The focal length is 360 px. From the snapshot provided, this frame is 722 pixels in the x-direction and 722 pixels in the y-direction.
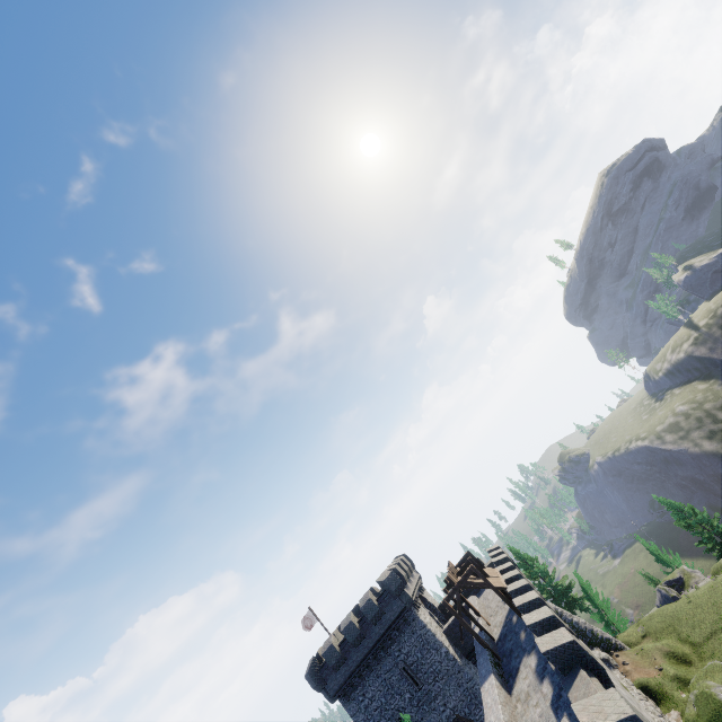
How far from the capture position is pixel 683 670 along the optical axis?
1027 inches

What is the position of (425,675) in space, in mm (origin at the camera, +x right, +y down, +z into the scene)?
(5489, 26585, 30547)

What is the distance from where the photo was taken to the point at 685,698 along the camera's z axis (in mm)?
23297

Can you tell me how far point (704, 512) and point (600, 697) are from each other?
44.3 m

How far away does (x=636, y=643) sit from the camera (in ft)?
107

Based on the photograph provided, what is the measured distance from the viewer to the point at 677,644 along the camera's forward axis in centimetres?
2914

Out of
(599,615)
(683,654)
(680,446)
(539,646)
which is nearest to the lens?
(539,646)

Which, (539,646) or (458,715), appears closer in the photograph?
(539,646)

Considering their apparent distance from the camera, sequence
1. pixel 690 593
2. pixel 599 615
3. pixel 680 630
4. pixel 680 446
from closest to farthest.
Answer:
pixel 680 630 < pixel 690 593 < pixel 599 615 < pixel 680 446

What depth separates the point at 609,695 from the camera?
1002 centimetres

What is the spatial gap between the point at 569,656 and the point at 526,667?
7030 mm

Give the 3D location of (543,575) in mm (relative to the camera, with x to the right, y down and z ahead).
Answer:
(19257, 22715, 38156)

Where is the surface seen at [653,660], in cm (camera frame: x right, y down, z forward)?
(2241, 2293, 2764)

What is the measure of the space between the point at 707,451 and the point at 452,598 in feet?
251

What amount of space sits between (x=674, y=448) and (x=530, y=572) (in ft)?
204

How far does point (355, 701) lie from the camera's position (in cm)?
3108

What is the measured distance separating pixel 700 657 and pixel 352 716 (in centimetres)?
2758

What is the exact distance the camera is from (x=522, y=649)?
66.7 ft

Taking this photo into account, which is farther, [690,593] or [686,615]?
[690,593]

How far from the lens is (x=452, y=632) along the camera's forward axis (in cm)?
3306

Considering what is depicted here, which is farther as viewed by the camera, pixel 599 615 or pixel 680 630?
pixel 599 615

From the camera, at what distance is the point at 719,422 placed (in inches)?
2837

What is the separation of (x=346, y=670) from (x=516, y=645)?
58.5ft
